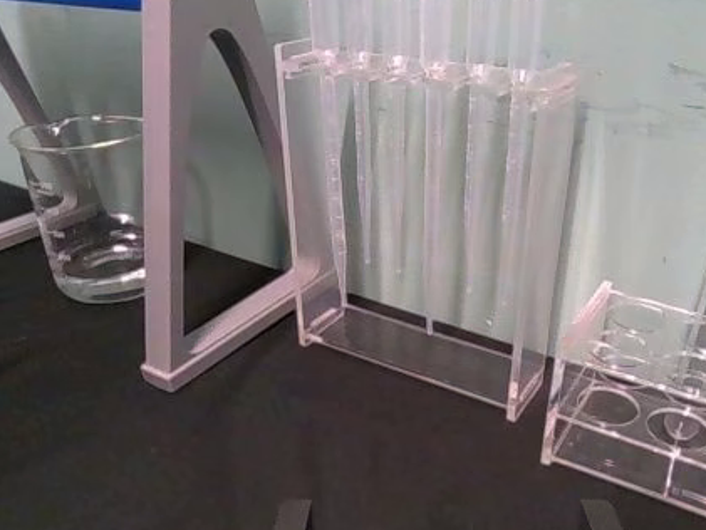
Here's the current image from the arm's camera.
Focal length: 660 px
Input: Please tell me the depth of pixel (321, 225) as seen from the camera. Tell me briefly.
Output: Close to 420 millimetres.
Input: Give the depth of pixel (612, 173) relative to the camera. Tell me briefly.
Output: I'd say 348 millimetres.
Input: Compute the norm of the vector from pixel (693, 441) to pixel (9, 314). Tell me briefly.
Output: Looks like 455 millimetres.
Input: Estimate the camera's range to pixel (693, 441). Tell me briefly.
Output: That's 320 millimetres.
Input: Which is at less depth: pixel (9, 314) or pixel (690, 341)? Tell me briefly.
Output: The nearer one is pixel (690, 341).
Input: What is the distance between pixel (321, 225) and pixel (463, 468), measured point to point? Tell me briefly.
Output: ~175 millimetres
